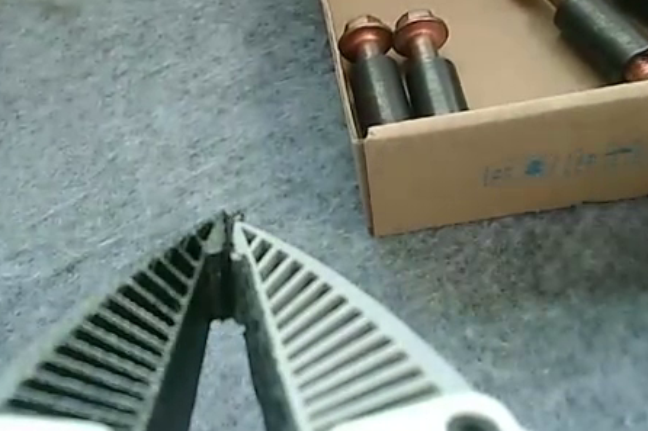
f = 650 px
1. How wide must the gripper open to fit around the copper bolt at column 366, row 35?
1.9 cm
2. Estimate the camera's range to the copper bolt at column 366, row 35.
24.3 cm
